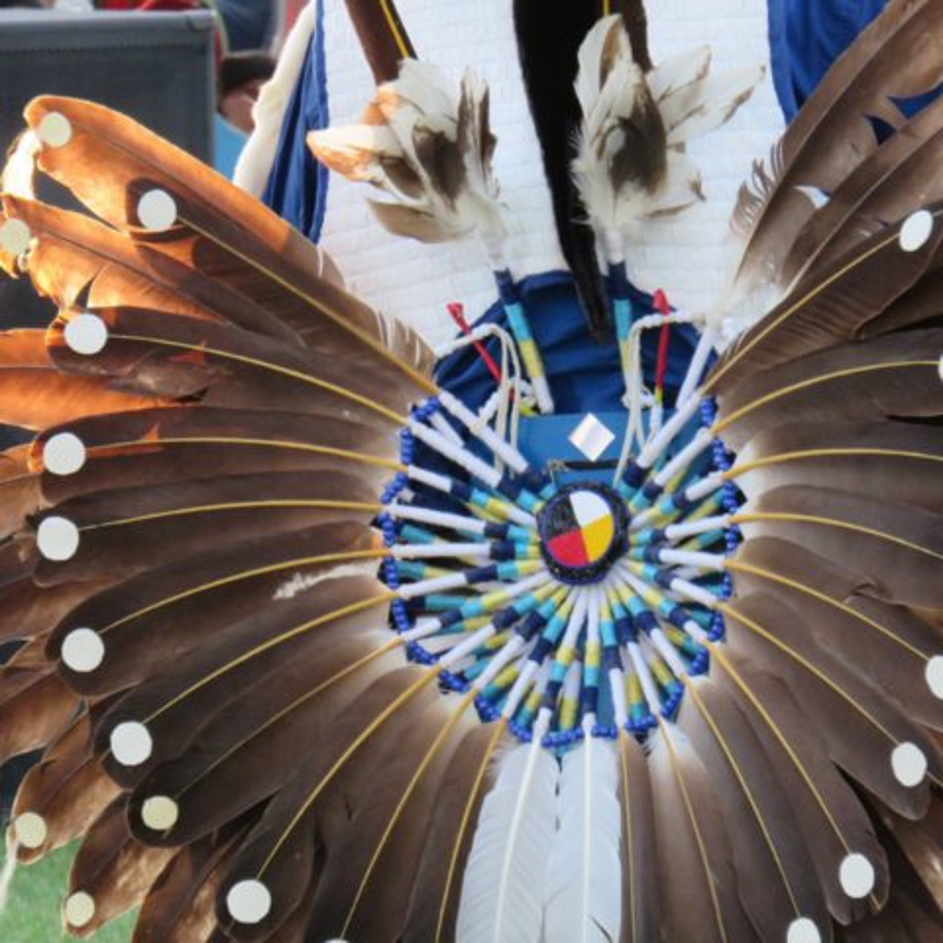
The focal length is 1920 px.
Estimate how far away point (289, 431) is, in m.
1.211
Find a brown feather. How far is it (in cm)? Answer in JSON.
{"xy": [215, 446], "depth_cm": 120.1}
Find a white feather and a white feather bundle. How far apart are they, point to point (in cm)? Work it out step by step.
White feather: pixel (708, 103), depth ≈ 119.2 cm
White feather bundle: pixel (645, 126), depth ≈ 117.6 cm
Gap in the image plane ≈ 4.4 cm
Depth gap = 119.2 - 117.6 = 1.6 cm
Distance = √(gap in the image plane² + depth gap²) = √(4.4² + 1.6²) = 4.7 cm
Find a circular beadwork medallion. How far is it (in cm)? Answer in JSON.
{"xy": [582, 531], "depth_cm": 120.5}
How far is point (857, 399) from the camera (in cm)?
113.1
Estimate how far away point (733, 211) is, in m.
1.242
